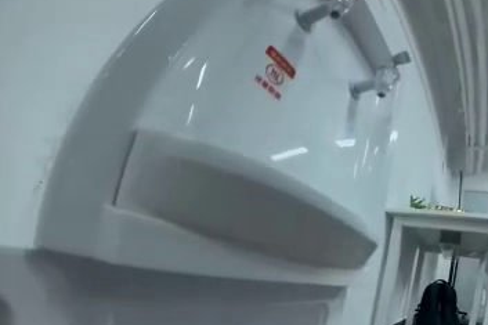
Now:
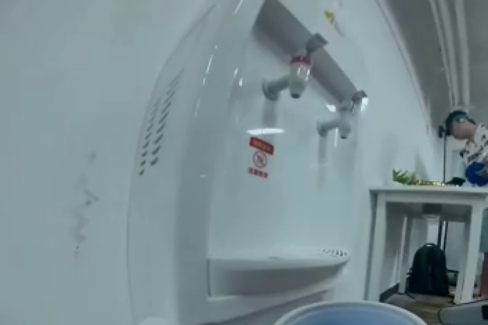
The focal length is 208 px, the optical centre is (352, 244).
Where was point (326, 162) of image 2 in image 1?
[356, 124]
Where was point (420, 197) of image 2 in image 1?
[440, 223]
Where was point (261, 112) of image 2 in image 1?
[288, 33]
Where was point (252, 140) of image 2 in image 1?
[270, 49]
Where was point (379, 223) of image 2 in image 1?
[393, 248]
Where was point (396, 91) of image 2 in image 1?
[417, 122]
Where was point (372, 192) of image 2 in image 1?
[388, 215]
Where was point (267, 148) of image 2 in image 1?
[287, 68]
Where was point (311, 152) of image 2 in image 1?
[340, 106]
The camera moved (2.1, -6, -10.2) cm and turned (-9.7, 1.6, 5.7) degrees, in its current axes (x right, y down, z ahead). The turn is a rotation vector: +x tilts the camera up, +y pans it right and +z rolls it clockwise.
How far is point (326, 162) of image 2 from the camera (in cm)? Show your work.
Same point in image 1: (356, 124)
Lens distortion: too large to triangulate
Depth by eye ≈ 32.9 cm
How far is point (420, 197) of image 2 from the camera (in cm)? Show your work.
Same point in image 1: (440, 223)
Lens distortion: small
Corrected for the turn = (440, 223) rotated by (9.7, -1.6, -5.7) degrees = (432, 178)
Parallax in y = 178 - 197 = -19 px
Pixels from centre = 178 - 244 = -66 px
Depth = (focal length · move down - pixels from centre · move ahead) / parallax = (208 · (-6) - (-66) · (-10.2)) / (-19) = (-1248 - 673.2) / (-19) = -1921.2 / (-19) = 101.1 cm
